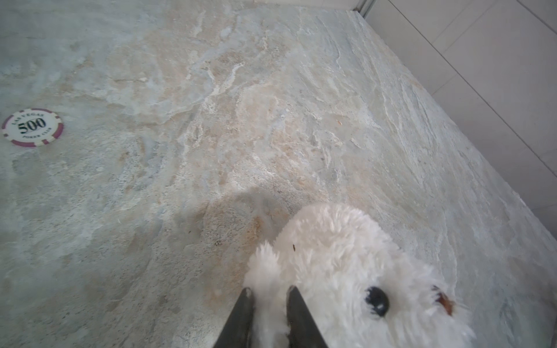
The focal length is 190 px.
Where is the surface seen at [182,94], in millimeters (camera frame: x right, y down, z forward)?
(-110, -109, 250)

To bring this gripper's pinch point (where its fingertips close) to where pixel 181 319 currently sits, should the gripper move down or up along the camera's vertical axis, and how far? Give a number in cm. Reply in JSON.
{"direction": "down", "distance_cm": 5.1}

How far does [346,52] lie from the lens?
0.43 metres

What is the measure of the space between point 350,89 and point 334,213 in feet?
1.06

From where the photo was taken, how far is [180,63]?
269 millimetres

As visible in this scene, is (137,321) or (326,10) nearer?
(137,321)

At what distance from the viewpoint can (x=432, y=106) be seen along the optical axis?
456 millimetres

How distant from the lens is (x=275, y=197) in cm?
23.0

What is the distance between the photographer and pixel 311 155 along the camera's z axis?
0.28 meters

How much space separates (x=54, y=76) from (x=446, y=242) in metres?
0.54

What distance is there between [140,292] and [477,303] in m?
0.41

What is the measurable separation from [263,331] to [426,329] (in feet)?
0.31

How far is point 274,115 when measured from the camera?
0.931ft

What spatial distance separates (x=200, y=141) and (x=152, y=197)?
0.08 meters

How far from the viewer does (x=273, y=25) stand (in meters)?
0.39

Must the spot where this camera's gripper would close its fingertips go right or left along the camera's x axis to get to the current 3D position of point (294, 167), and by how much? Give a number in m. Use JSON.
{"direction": "right", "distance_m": 0.034}

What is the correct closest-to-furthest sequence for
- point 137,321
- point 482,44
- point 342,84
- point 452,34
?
point 137,321, point 342,84, point 482,44, point 452,34

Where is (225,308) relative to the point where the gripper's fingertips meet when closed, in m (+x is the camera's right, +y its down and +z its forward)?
(-0.037, 0.050, 0.077)

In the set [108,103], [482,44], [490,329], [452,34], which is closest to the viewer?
[108,103]

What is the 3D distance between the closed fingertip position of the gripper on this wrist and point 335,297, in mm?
42

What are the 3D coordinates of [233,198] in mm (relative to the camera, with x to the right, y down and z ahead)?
(-38, 14, 214)

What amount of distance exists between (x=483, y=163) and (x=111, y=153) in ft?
2.17

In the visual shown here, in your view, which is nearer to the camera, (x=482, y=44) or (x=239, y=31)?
(x=239, y=31)

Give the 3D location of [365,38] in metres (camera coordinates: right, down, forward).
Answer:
(0.247, -0.348, 0.494)

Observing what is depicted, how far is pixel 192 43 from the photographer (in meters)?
0.29

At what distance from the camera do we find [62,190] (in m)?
0.17
